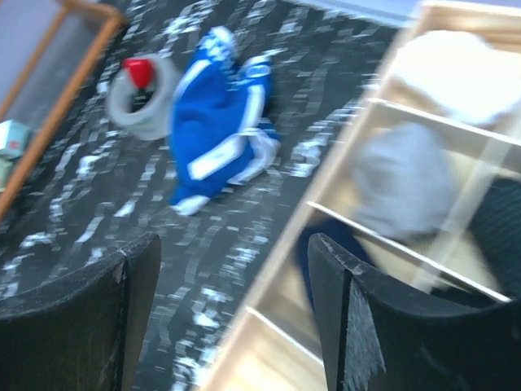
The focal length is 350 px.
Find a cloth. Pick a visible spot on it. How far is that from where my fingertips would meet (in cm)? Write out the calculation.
Where the fingertips would meet: at (232, 241), depth: about 14.9 cm
Cloth: at (223, 138), depth: about 39.0 cm
Forward = object depth - fingertip depth = 39.0 - 14.9 = 24.1 cm
Right of the fingertips: about -2.3 cm
Down from the fingertips: about -8.4 cm
Distance = sqrt(forward^2 + right^2 + down^2) = sqrt(24.1^2 + (-2.3)^2 + (-8.4)^2) = 25.6 cm
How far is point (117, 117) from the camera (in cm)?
47.2
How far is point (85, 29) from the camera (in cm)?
63.5
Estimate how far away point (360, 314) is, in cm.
8.1
